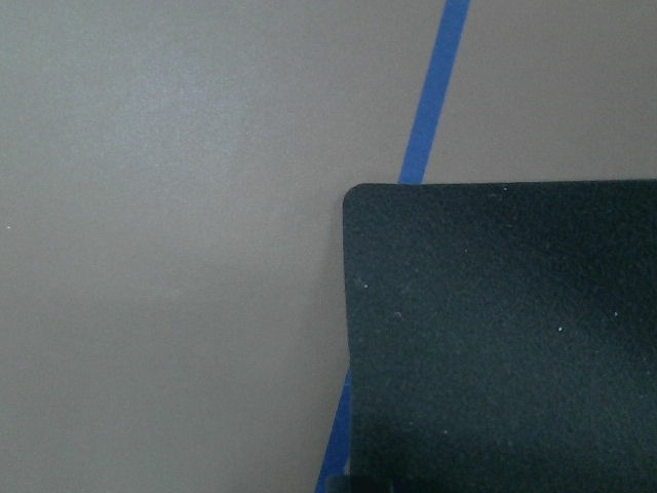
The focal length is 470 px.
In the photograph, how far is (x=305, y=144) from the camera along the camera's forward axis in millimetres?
207

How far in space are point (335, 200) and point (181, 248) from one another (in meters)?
0.07

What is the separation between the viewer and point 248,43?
0.698ft

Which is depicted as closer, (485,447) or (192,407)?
(485,447)

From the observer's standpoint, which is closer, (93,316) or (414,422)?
(414,422)

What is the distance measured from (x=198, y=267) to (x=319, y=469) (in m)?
0.10

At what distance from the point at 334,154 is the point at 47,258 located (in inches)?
5.70

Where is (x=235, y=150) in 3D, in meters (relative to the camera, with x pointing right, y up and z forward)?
(-0.042, 0.042, 0.212)

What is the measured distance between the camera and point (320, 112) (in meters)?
0.21

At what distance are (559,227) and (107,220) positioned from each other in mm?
198

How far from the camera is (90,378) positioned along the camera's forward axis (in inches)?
8.65

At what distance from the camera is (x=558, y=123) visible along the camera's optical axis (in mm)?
191

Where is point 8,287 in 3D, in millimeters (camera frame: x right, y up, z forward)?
(-154, -20, 228)

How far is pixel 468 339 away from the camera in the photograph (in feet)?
0.63

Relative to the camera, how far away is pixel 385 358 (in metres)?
0.20

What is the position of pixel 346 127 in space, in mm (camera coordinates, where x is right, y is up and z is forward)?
(8, 50, 205)

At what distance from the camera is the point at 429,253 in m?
0.20

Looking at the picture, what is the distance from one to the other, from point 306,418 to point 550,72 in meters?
0.18

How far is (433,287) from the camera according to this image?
0.640 feet

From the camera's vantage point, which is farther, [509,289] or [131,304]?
[131,304]

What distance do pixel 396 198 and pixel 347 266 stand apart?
3.5cm
